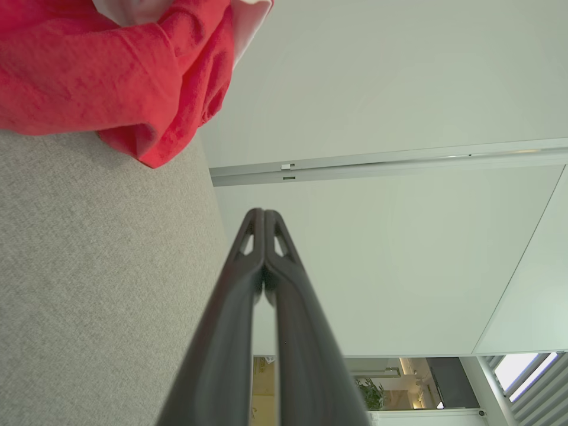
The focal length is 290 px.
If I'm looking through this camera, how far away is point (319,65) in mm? About 538 mm.
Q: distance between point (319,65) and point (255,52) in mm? About 122 mm.
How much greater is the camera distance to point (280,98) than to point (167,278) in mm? About 327 mm.
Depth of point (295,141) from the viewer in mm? About 665 mm.
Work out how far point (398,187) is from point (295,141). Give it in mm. About 300 mm.
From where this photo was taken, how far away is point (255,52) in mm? About 520 mm.
